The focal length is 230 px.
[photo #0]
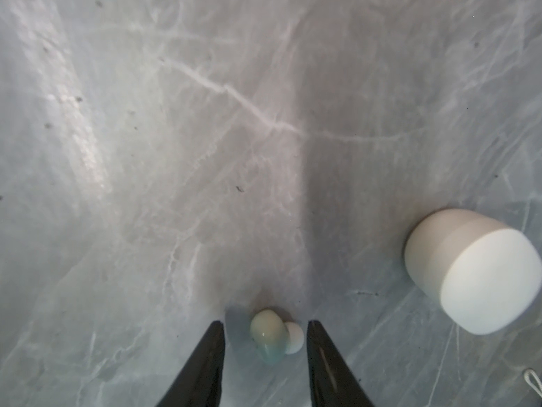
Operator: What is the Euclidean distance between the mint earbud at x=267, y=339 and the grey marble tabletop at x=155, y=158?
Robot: 0.081 metres or so.
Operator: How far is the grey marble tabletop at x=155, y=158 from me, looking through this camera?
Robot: Approximately 0.075 metres.
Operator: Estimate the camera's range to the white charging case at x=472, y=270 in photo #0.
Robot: Maybe 0.090 metres.
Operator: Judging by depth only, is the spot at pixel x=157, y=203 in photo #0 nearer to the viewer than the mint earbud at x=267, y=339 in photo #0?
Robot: Yes
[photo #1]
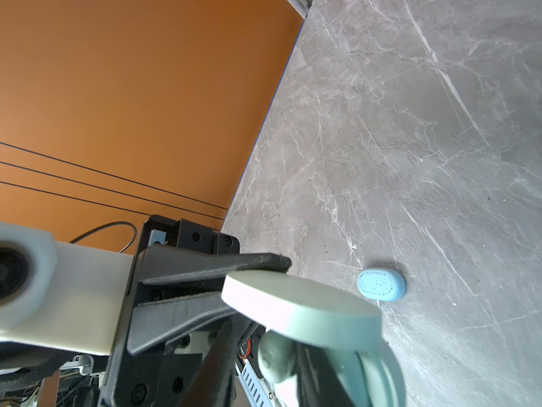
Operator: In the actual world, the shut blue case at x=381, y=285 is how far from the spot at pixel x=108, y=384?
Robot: About 0.302 metres.
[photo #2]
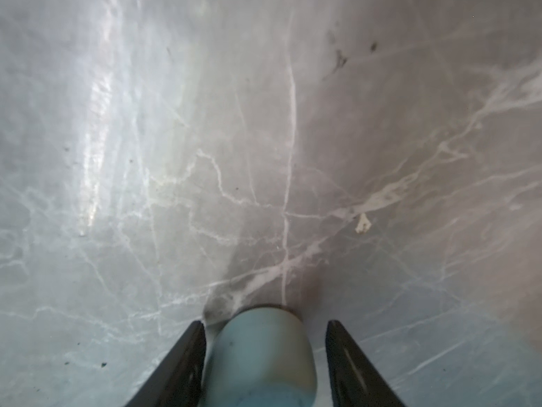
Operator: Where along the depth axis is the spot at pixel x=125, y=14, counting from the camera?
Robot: Around 0.059 metres.
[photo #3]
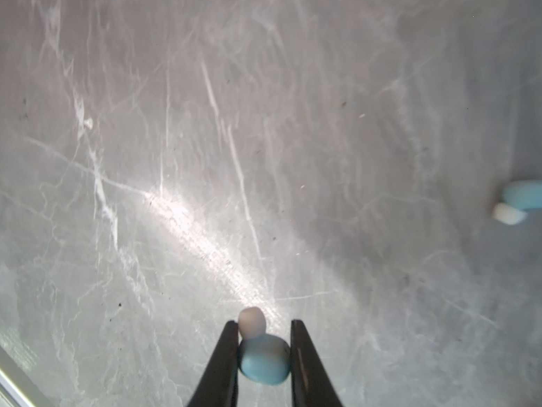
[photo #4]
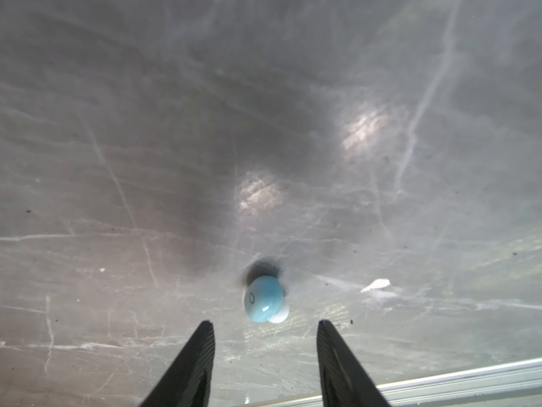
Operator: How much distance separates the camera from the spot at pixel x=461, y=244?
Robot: Approximately 0.094 metres.
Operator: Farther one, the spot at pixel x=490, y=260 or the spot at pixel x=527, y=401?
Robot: Farther: the spot at pixel x=527, y=401
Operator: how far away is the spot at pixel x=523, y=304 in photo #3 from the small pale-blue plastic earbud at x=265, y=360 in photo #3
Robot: Around 0.158 metres.
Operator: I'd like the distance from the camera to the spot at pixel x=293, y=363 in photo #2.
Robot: The camera is 0.082 metres from the spot at pixel x=293, y=363 in photo #2.
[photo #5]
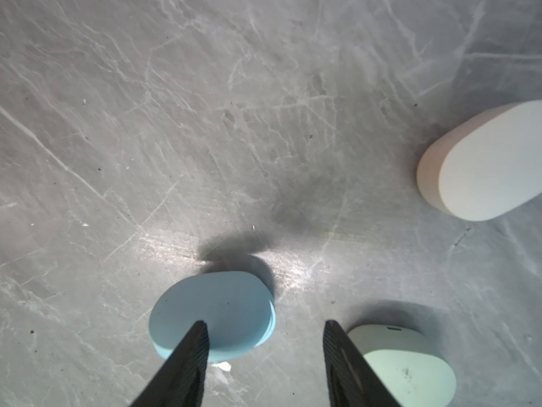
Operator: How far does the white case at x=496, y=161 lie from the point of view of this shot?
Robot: I'd estimate 0.105 metres.
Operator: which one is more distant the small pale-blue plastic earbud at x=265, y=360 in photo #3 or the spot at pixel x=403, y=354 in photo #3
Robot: Looks like the spot at pixel x=403, y=354 in photo #3.
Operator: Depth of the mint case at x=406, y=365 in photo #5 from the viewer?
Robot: Roughly 0.130 metres.
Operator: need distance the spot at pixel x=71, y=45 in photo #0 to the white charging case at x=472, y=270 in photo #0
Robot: That's roughly 0.146 metres.
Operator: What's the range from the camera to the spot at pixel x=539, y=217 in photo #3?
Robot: I'd estimate 0.134 metres.
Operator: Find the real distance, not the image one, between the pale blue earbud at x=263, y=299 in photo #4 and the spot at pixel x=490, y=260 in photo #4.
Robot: About 0.096 metres, straight-line.
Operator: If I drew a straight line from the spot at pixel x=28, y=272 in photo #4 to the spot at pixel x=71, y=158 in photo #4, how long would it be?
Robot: I'd say 0.079 metres.
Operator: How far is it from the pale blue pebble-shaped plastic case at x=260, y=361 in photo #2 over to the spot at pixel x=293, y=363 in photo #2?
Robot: Roughly 0.012 metres.
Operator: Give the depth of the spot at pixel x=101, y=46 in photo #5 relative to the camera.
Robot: It's about 0.124 metres away.
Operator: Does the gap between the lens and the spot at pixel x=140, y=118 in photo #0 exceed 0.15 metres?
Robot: No
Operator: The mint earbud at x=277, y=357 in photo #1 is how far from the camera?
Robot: Approximately 0.093 metres.
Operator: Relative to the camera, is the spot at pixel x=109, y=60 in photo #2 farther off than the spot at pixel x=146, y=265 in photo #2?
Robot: No
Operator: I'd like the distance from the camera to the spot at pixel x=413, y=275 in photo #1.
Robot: About 0.315 metres from the camera.
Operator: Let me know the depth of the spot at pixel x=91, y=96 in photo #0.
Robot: Somewhere near 0.065 metres.
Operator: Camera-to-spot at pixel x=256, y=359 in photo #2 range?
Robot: Depth: 0.080 metres.
